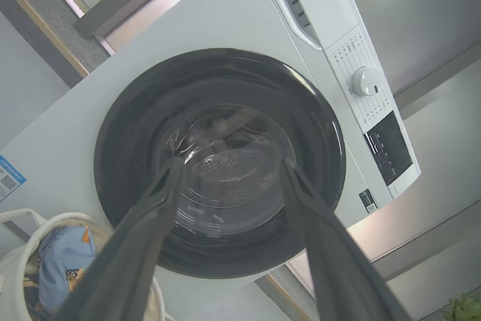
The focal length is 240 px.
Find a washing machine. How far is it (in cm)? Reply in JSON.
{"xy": [245, 85], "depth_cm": 42.3}
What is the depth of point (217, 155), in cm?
52.8
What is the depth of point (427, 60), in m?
1.354
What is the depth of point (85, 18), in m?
1.130
